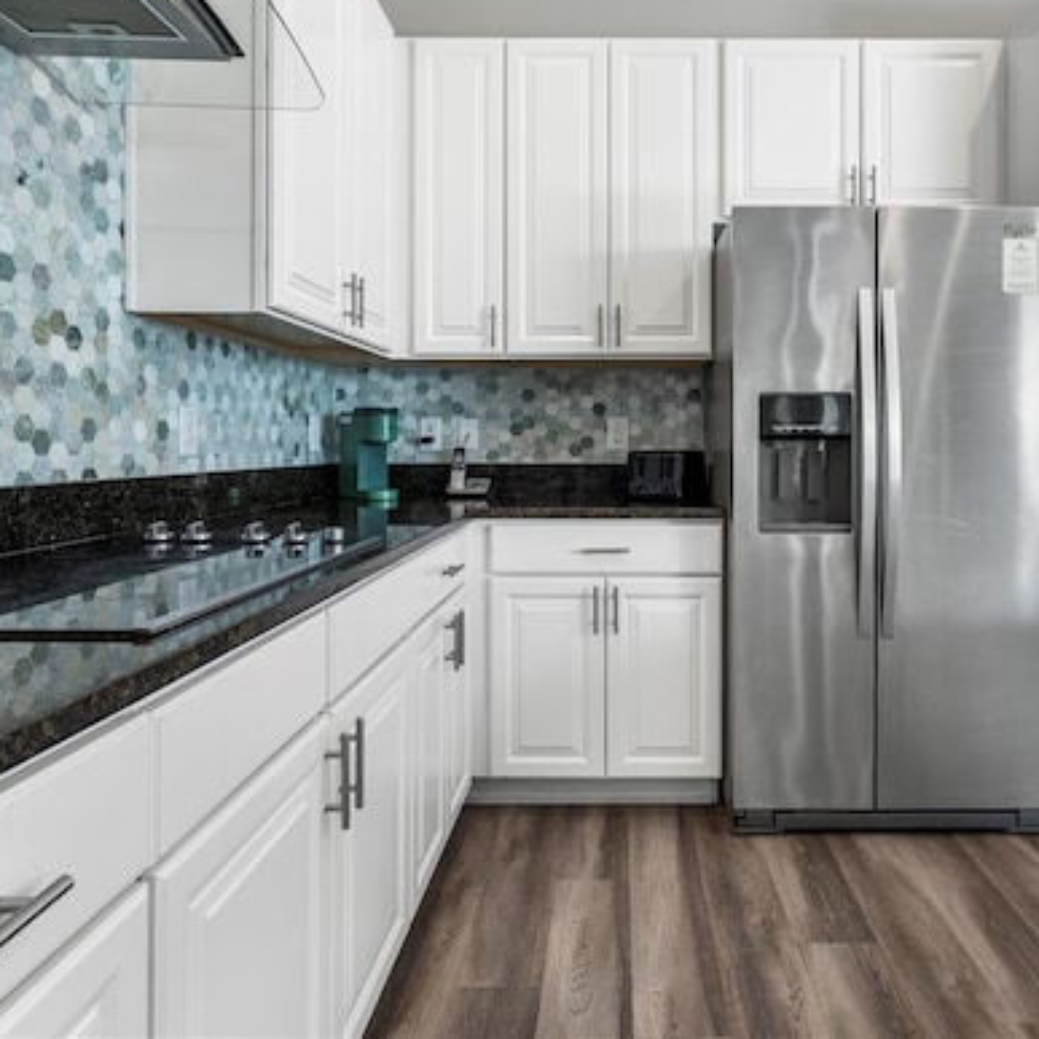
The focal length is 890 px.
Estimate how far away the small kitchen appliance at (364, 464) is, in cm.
297.9
